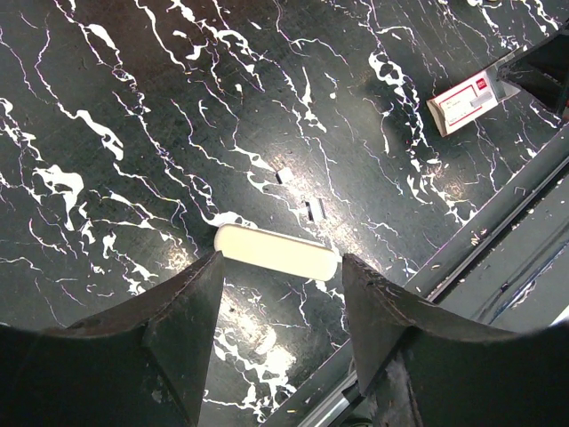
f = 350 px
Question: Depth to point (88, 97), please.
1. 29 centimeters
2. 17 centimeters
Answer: 1. 29 centimeters

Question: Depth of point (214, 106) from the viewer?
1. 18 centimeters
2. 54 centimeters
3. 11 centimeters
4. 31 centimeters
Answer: 4. 31 centimeters

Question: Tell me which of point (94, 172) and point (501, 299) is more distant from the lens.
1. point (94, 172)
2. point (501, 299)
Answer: 2. point (501, 299)

